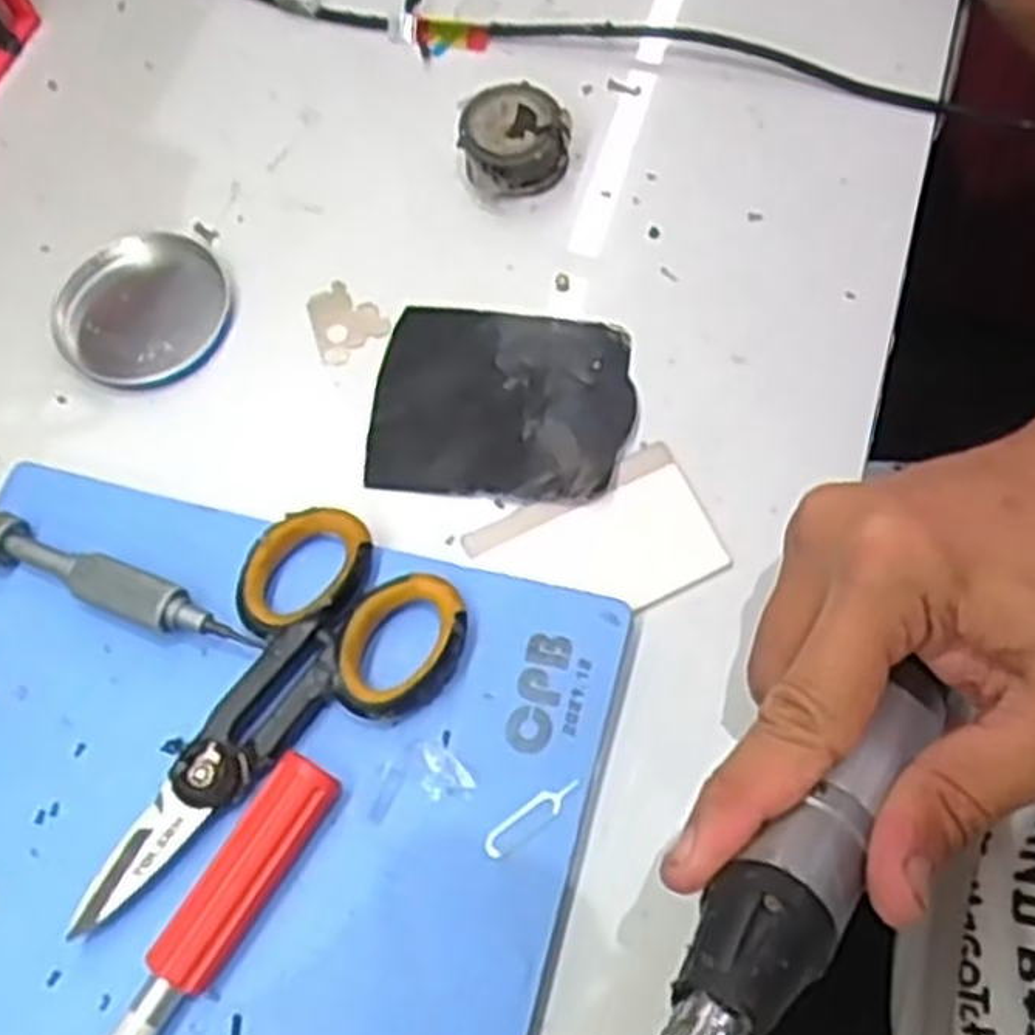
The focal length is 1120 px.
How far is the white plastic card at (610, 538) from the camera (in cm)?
37.4
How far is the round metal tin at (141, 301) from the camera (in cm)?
42.2
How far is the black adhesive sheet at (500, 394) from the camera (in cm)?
39.8
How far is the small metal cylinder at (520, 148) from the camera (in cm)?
43.8
